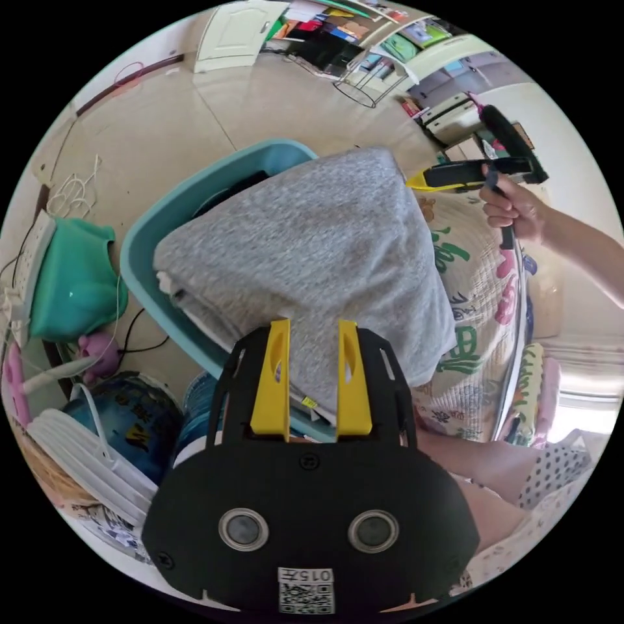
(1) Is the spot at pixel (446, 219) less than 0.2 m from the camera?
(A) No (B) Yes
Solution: A
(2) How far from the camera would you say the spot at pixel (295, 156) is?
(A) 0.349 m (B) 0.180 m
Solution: A
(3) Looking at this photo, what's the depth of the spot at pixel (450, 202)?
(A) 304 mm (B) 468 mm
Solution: A
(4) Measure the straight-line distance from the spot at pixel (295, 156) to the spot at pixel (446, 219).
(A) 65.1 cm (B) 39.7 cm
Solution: B
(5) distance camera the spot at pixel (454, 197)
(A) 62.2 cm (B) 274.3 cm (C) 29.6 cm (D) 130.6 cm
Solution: C
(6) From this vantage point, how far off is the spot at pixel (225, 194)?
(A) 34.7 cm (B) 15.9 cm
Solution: A
